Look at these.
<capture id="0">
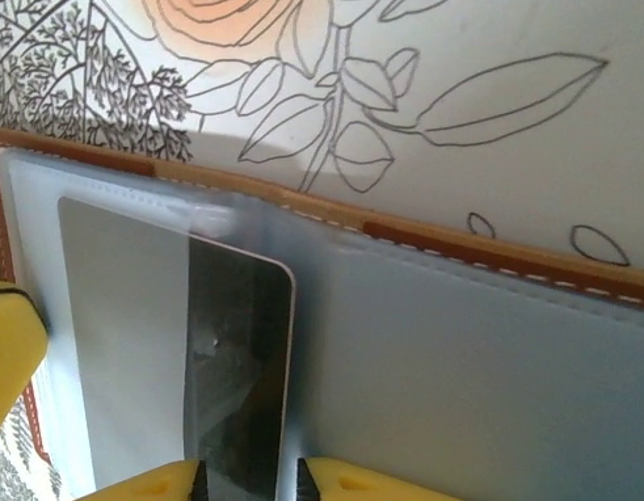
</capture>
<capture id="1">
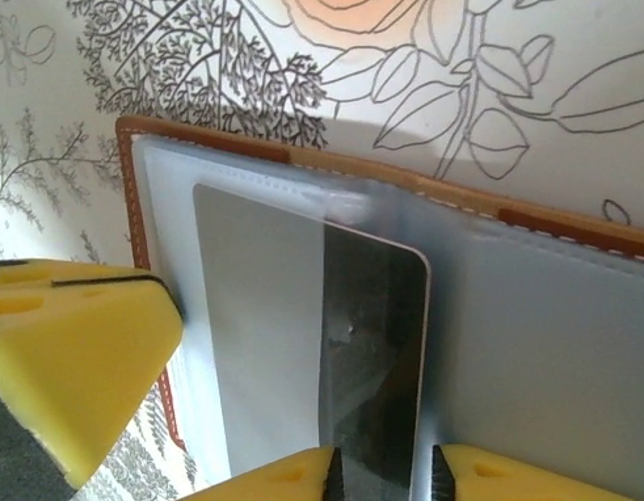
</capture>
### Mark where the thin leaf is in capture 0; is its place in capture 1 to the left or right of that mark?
right

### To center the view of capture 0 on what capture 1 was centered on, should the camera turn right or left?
left

